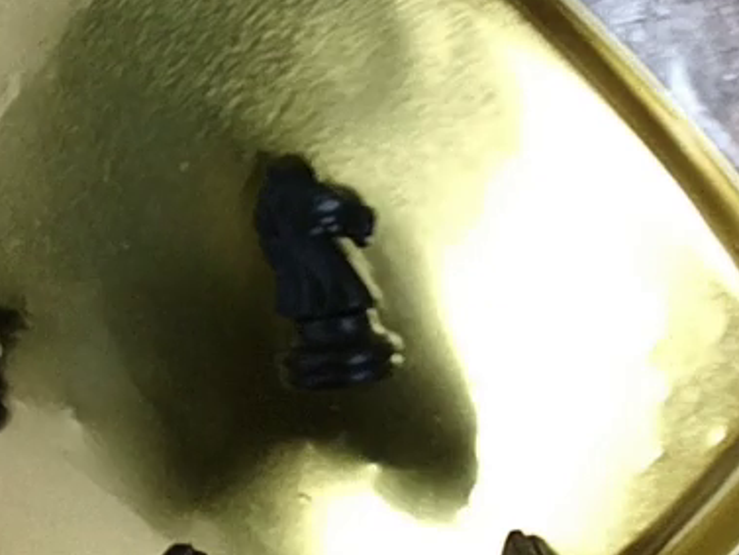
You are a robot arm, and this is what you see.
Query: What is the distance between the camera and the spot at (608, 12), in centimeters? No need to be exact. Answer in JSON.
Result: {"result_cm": 10}
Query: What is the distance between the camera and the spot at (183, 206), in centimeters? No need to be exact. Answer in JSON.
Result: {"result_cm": 10}
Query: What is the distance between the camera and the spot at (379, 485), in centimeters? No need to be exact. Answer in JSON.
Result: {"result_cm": 11}
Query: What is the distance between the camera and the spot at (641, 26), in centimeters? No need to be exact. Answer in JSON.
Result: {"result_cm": 10}
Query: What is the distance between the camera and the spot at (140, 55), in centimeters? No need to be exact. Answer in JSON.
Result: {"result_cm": 9}
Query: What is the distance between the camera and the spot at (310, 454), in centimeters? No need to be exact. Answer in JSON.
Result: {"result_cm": 11}
